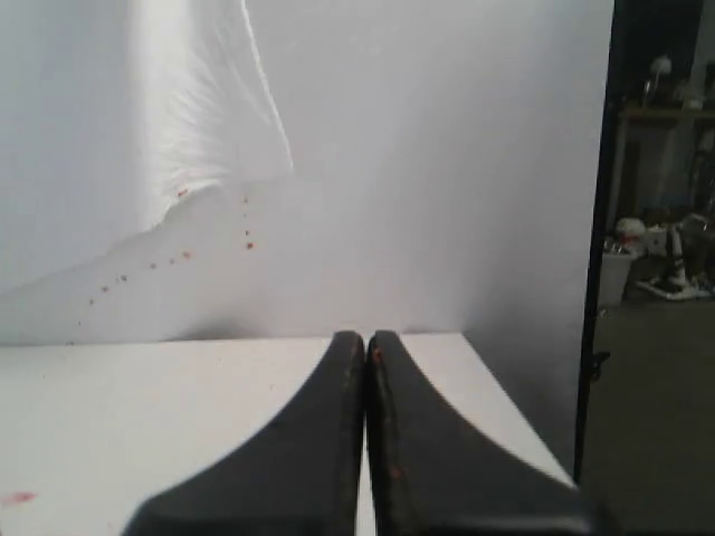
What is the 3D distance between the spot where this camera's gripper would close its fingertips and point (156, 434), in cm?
49.5

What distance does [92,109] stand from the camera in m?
0.621

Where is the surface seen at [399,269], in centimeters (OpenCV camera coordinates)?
(5.9, 3.3, 75.2)

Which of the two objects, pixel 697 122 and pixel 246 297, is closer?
pixel 246 297

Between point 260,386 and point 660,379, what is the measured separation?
7.759 ft

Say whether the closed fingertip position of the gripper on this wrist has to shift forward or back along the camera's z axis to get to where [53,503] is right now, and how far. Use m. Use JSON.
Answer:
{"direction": "forward", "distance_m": 0.334}

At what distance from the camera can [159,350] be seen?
2.371ft

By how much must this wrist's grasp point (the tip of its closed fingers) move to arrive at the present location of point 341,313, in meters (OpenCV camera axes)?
(-0.023, 0.060, 0.643)

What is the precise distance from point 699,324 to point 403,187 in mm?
3037

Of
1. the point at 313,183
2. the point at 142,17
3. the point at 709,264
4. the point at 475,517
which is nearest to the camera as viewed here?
the point at 475,517

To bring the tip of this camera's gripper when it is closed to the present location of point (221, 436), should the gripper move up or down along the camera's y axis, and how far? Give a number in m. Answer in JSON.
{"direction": "down", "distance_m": 0.155}

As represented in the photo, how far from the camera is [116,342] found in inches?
28.83

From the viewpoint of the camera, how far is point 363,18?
64.6cm

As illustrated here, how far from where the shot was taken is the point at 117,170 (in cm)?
64.1

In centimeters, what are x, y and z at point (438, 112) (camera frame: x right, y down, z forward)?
(10.2, -16.7, 68.7)

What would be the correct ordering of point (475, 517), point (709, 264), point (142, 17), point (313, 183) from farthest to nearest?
point (709, 264)
point (313, 183)
point (142, 17)
point (475, 517)

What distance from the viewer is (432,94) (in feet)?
2.231

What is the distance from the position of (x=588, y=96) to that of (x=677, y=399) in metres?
2.085

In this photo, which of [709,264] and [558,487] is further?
[709,264]

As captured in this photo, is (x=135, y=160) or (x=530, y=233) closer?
(x=135, y=160)

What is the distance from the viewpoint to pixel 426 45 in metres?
0.662

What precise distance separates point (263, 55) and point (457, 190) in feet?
0.966

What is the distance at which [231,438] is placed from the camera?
54.6cm

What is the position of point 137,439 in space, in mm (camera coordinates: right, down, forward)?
(-213, 188, 541)

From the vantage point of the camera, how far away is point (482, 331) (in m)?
0.799

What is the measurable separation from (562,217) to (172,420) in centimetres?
54.7

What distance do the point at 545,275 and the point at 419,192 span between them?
0.732 ft
